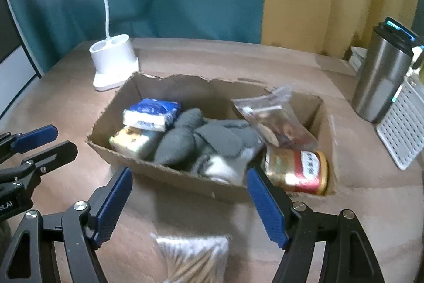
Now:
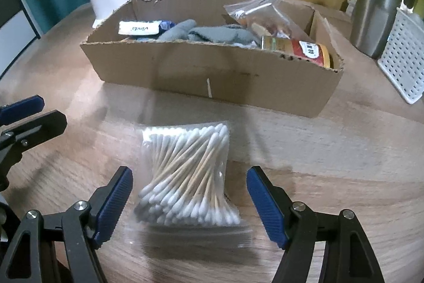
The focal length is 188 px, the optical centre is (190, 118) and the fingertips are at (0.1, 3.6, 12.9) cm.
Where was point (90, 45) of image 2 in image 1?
[96, 147]
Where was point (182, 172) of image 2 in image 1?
[191, 276]
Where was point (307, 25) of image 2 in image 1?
[310, 114]
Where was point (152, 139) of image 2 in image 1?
[166, 247]
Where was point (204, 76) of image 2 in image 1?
[209, 187]
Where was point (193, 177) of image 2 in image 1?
[200, 279]
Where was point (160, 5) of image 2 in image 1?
[164, 83]
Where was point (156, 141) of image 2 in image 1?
[169, 249]
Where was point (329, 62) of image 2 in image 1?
[325, 175]
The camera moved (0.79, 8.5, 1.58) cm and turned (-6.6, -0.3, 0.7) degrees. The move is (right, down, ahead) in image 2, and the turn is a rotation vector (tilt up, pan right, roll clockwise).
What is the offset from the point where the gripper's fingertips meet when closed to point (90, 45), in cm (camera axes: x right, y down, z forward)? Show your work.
Same point in image 1: (96, 147)
Lens distortion: too large to triangulate
Depth by eye ≈ 16.2 cm
Right of the camera ≈ -10.3 cm
Down from the camera ≈ -7.5 cm
From the fingertips = (right, down, depth) - fingertips = (-10.3, -7.5, 16.2) - (0.1, 3.6, 12.9) = (-10.4, -11.1, 3.3) cm
Between the fingers? no
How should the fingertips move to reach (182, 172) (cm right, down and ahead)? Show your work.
Same point in image 1: (191, 276)
Lens distortion: too large to triangulate
Depth by eye ≈ 11.8 cm
Right of the camera = (x - centre x) * depth / focal length = (182 - 190) * 11.8 / 188 = -0.5 cm
Down from the camera = (y - centre y) * depth / focal length = (172 - 118) * 11.8 / 188 = 3.4 cm
From the fingertips = (right, down, depth) - fingertips = (-0.5, 3.4, 11.8) - (0.1, 3.6, 12.9) = (-0.6, -0.2, -1.1) cm
Between the fingers? yes
